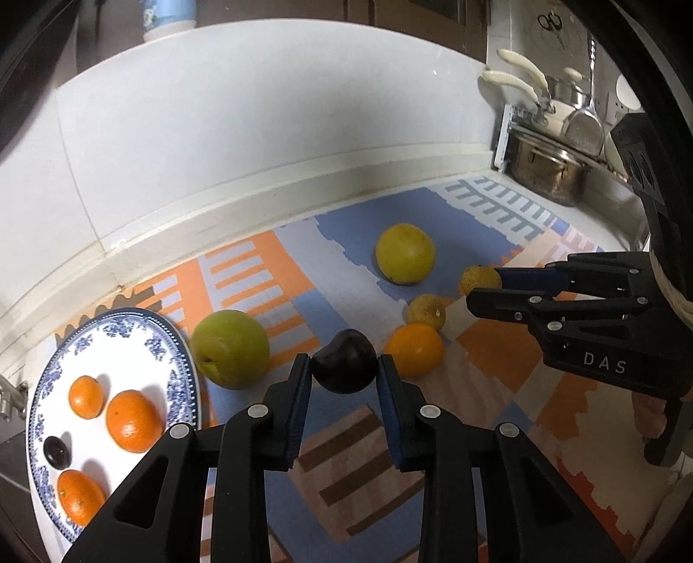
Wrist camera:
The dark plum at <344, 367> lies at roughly 11.2 cm from the camera.
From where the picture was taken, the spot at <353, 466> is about 12.2 cm away.
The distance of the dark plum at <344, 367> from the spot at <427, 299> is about 9.2 cm.
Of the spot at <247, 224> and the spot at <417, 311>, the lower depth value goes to the spot at <417, 311>.
